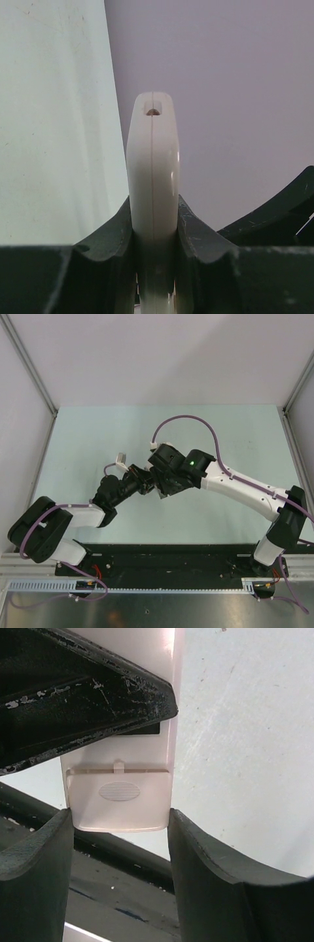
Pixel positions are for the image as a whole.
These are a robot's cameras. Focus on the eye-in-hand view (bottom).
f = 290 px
1. depth of the battery lid @ (118,798)
Report lengths in meters. A rough figure will do.
around 0.14 metres
